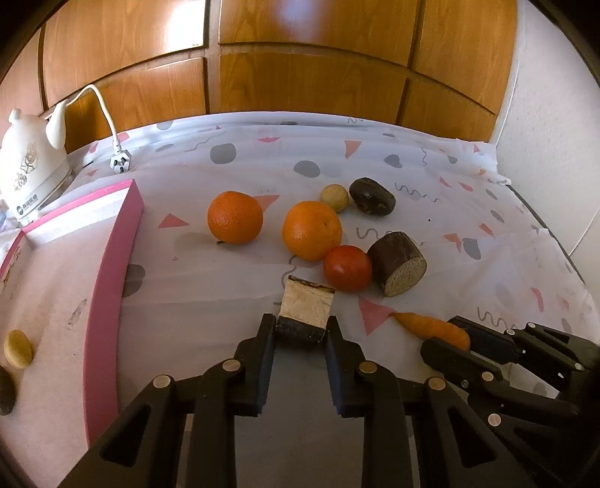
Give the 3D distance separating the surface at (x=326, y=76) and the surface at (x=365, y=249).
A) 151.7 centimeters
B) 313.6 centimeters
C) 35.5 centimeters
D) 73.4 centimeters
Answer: C) 35.5 centimeters
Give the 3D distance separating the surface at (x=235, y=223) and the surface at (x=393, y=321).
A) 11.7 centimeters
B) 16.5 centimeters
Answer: A) 11.7 centimeters
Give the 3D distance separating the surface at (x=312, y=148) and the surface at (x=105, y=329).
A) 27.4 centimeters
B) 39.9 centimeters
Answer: A) 27.4 centimeters
